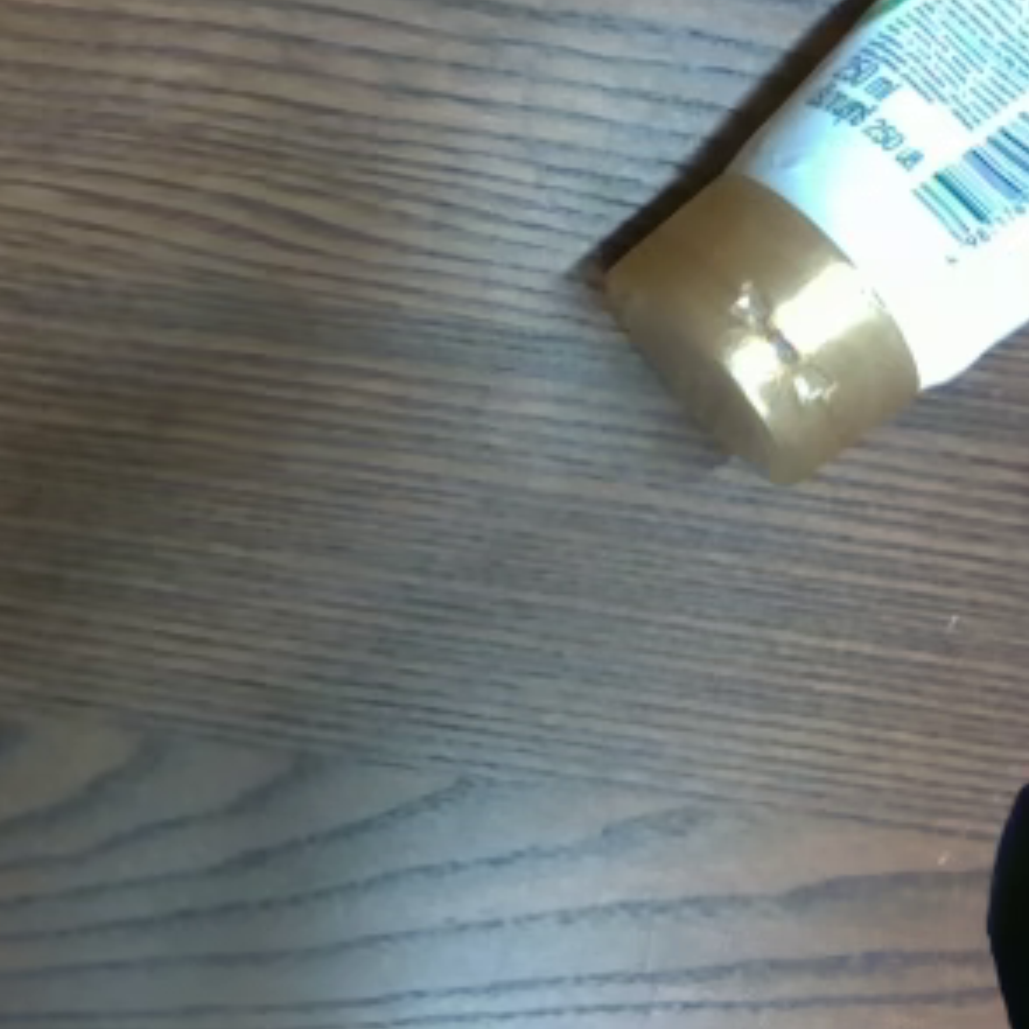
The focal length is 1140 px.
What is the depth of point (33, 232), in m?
0.217
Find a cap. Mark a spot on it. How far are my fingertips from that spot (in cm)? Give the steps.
Where the fingertips would meet: at (370, 847), depth ≈ 9.5 cm
Cap: at (764, 330), depth ≈ 16.9 cm
Ahead = object depth − fingertip depth = 16.9 − 9.5 = 7.4 cm
Right of the fingertips ≈ 5.8 cm
Down from the fingertips ≈ -5.1 cm
Straight-line distance = √(ahead² + right² + down²) = √(7.4² + 5.8² + (-5.1)²) = 10.7 cm
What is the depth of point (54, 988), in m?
0.243
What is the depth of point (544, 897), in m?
0.236
